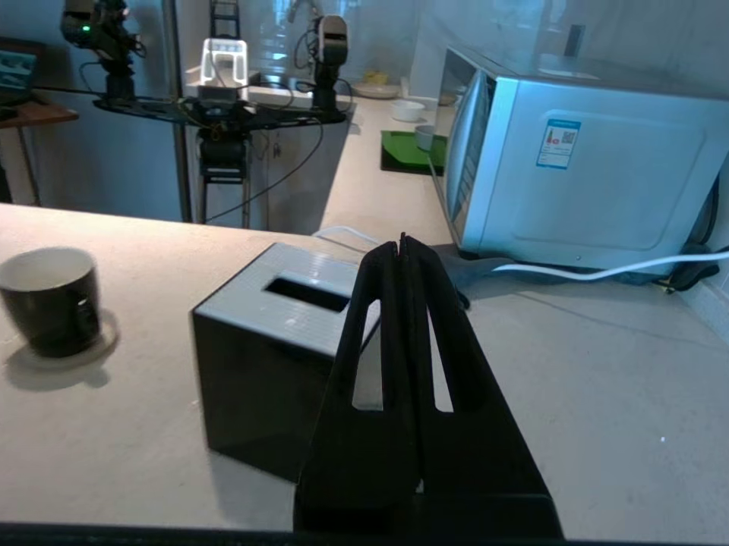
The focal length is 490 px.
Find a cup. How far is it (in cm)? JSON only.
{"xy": [51, 299], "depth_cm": 46.7}
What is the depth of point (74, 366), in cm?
50.9
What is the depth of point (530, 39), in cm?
167.0
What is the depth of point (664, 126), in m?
0.660
